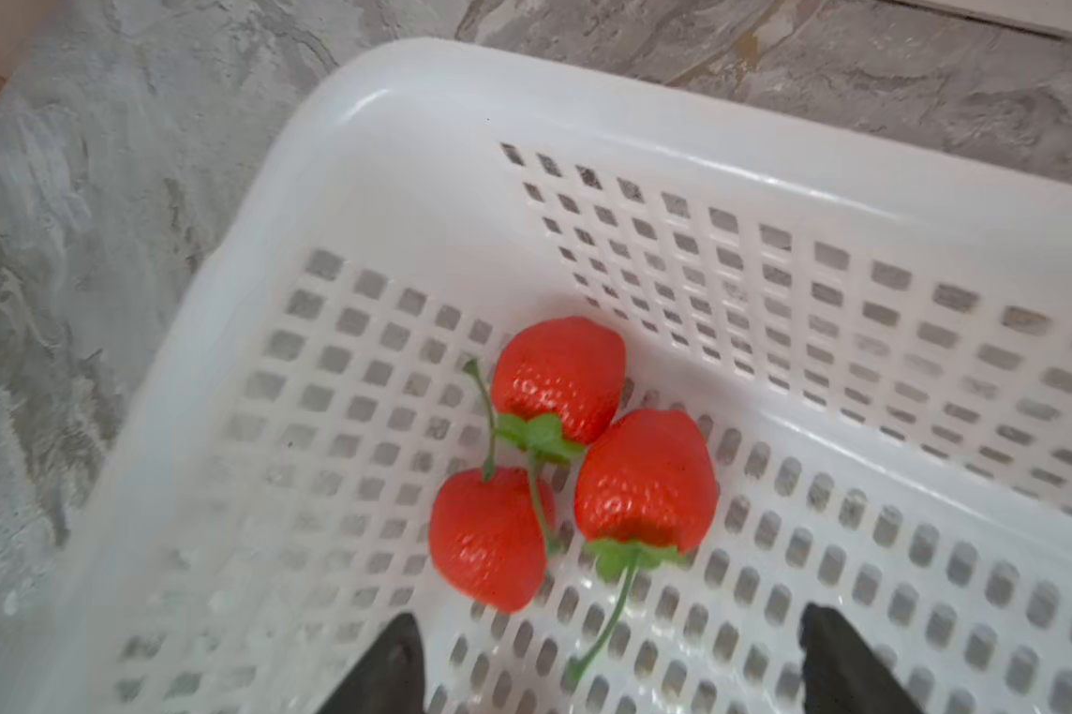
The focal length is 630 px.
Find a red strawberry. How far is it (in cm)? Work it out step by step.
Position in the image: (483, 518)
Endpoints: (429, 543), (544, 538)
Span in pixels = sqrt((544 - 429)**2 + (543 - 538)**2) = 115 px
Actual span ~ 3.4 cm
Depth = focal length * actual span / span in pixels = 630 * 3.4 / 115 = 18.6 cm
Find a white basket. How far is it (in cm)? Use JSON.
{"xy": [984, 365], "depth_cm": 12.6}
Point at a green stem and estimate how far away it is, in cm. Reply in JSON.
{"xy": [577, 662], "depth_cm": 19.7}
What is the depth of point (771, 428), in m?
0.199
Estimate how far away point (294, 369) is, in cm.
15.2
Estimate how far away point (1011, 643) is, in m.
0.160
